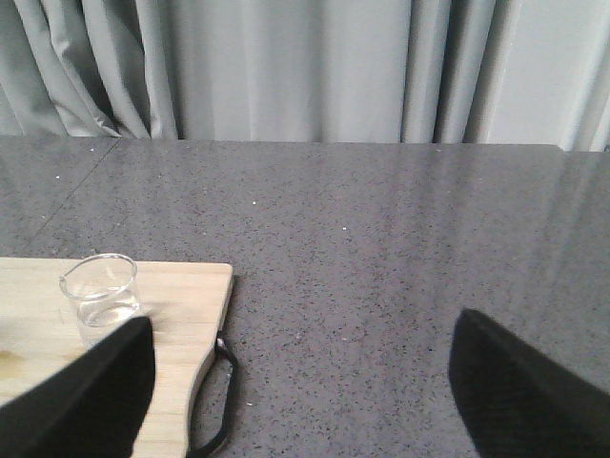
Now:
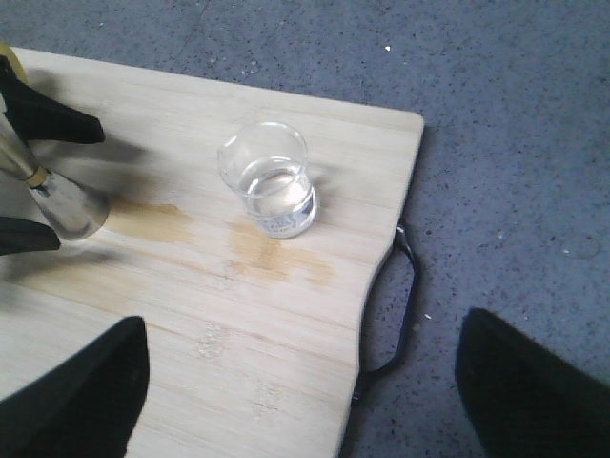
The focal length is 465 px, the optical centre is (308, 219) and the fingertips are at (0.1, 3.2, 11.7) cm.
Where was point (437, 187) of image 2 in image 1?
[248, 312]
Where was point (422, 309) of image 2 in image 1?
[243, 398]
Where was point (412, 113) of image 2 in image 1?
[223, 263]
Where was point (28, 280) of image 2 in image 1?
out of view
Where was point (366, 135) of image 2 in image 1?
[189, 280]
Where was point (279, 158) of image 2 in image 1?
[114, 288]
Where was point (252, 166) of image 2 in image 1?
[89, 295]
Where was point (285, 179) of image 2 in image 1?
[119, 309]
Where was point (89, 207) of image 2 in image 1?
out of view
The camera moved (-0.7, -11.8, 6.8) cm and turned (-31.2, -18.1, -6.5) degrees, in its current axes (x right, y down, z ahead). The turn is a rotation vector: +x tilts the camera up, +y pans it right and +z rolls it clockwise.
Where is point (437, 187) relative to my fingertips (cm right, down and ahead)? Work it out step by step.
Match in image 1: (248, 312)
Lens distortion: small
Without the rotation = (248, 312) rotated by (31.2, 18.1, 6.5) degrees = (405, 50)
Parallax in y = 50 − 187 = -137 px
Pixels from centre = 50 − 219 = -169 px
Depth = (focal length × move down − pixels from centre × move ahead) / parallax = (465 × (-11.8) − (-169) × 6.8) / (-137) = (-5487 − (-1149.2)) / (-137) = -4337.8 / (-137) = 31.7 cm
Right of the camera = (x − centre x) × depth / focal length = (437 − 308) × 31.7 / 465 = 8.8 cm
Down from the camera = (y − centre y) × depth / focal length = (187 − 219) × 31.7 / 465 = -2.2 cm
Offset = (right, down, depth) − fingertips = (8.8, -2.2, 31.7) − (0.1, 3.2, 11.7) = (8.7, -5.4, 20.0) cm
Is that point where the fingertips would close? no
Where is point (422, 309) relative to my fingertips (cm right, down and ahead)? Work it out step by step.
Match in image 1: (243, 398)
Lens distortion: small
Without the rotation = (243, 398) rotated by (31.2, 18.1, 6.5) degrees = (390, 135)
Parallax in y = 135 − 309 = -174 px
Pixels from centre = 135 − 219 = -84 px
Depth = (focal length × move down − pixels from centre × move ahead) / parallax = (465 × (-11.8) − (-84) × 6.8) / (-174) = (-5487 − (-571.2)) / (-174) = -4915.8 / (-174) = 28.3 cm
Right of the camera = (x − centre x) × depth / focal length = (422 − 308) × 28.3 / 465 = 6.9 cm
Down from the camera = (y − centre y) × depth / focal length = (309 − 219) × 28.3 / 465 = 5.5 cm
Offset = (right, down, depth) − fingertips = (6.9, 5.5, 28.3) − (0.1, 3.2, 11.7) = (6.8, 2.3, 16.6) cm
Is that point where the fingertips would close? no
